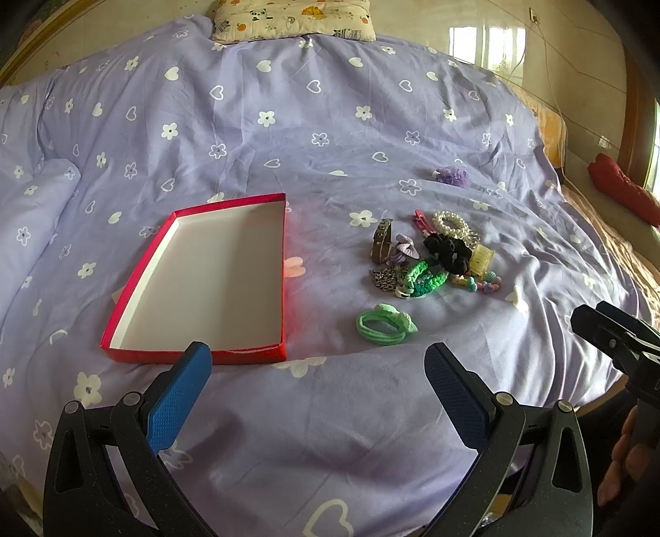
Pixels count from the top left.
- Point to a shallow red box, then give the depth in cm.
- <230, 357>, 19.6 cm
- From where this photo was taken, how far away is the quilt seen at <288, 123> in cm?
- 54.1 cm.
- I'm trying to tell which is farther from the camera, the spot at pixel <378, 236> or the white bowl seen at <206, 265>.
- Not in view.
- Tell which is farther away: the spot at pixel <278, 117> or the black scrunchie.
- The spot at pixel <278, 117>.
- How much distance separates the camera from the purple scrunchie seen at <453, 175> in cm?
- 45.3 cm.
